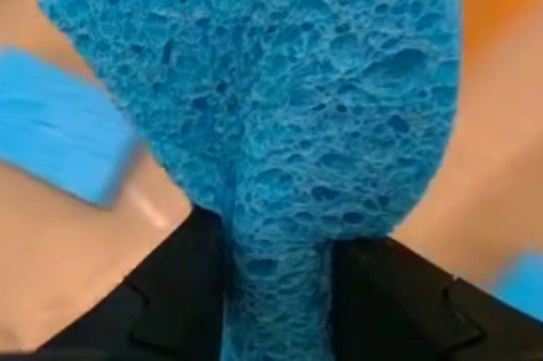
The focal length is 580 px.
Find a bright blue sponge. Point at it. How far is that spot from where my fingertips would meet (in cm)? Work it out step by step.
Where the fingertips would meet: pixel (265, 225), depth ≈ 11.0 cm
Bright blue sponge: pixel (38, 117), depth ≈ 34.4 cm
Ahead = object depth - fingertip depth = 34.4 - 11.0 = 23.4 cm
Right of the fingertips ≈ -11.3 cm
Down from the fingertips ≈ -2.3 cm
Straight-line distance = √(ahead² + right² + down²) = √(23.4² + (-11.3)² + (-2.3)²) = 26.1 cm
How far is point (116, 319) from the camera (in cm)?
6.4
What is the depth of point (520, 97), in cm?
34.6
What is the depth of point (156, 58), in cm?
9.1
